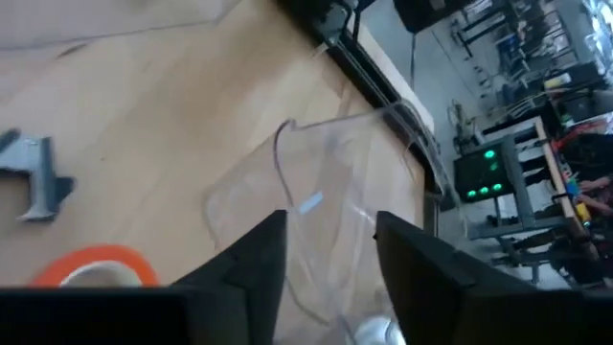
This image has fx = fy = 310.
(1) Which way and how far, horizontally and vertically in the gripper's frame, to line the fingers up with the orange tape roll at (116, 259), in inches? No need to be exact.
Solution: 5 to the left, 2 down
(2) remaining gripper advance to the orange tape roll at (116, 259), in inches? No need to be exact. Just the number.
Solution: 2
